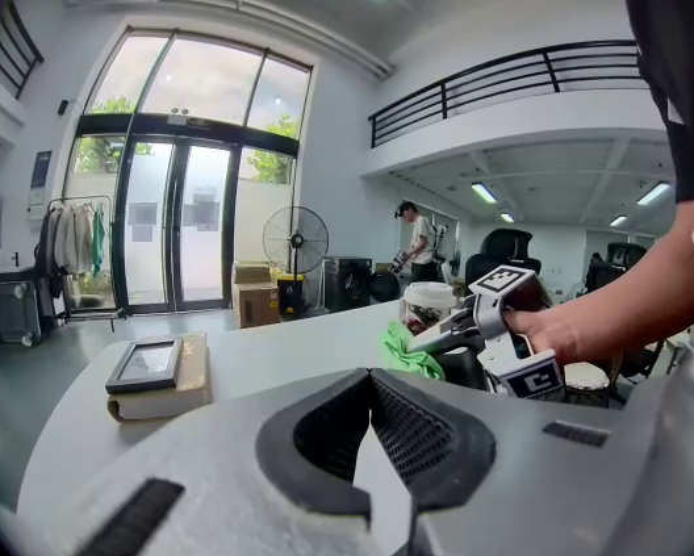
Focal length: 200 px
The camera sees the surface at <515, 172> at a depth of 8.4 ft.
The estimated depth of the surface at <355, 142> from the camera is 10.9 ft.
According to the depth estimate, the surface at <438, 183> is 13.0 ft from the camera.
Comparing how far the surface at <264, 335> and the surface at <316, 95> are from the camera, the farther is the surface at <316, 95>.
